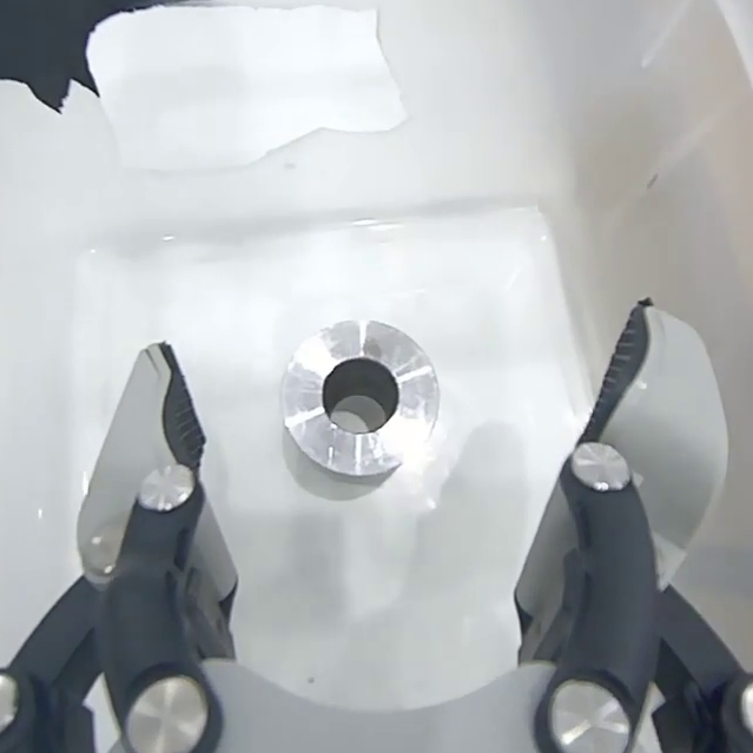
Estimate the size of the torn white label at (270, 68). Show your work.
Physical size ≈ 6.9 cm
Opposite edges: (105, 109), (379, 42)
Size in the image = √((379 − 105)² + (109 − 42)²) = 282 px
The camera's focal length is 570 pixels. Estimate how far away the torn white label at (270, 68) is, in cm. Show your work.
Distance = focal length × physical size / size in the image = 570 × 6.9 / 282 = 13.9 cm
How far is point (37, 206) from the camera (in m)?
0.167
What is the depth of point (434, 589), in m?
0.171
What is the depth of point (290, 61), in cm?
13.2
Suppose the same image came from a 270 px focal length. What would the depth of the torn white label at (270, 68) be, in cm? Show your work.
Distance = focal length × physical size / size in the image = 270 × 6.9 / 282 = 6.6 cm
